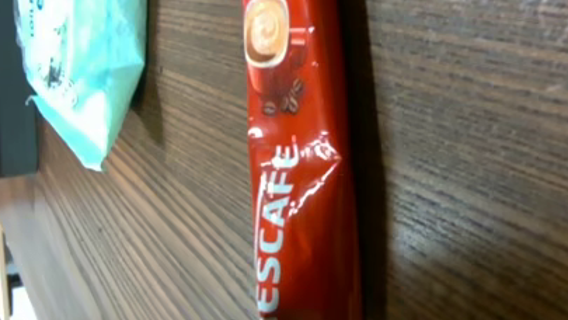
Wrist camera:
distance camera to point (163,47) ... 17.0 centimetres.
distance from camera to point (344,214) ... 8.8 centimetres.
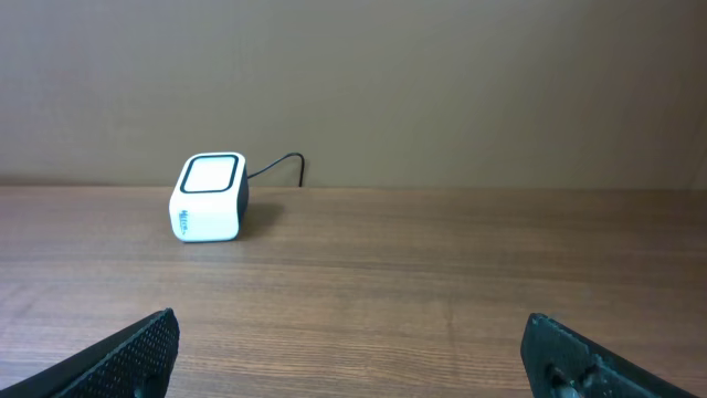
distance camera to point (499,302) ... 36.8 centimetres.
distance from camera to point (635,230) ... 48.6 centimetres.
